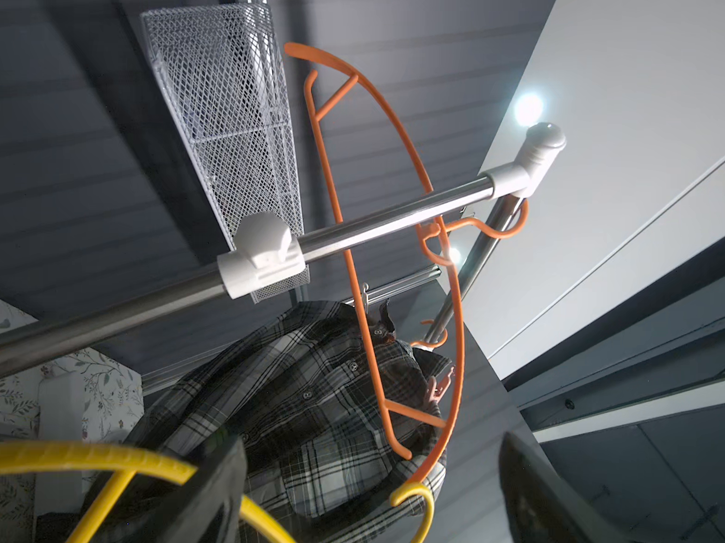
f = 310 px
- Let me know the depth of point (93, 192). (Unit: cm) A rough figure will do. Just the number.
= 43
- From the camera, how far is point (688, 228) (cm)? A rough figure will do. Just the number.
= 127
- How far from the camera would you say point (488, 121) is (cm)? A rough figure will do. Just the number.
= 64
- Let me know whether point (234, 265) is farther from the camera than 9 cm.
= yes
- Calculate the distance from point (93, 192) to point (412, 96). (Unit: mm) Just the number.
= 489
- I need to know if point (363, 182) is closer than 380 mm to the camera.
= no
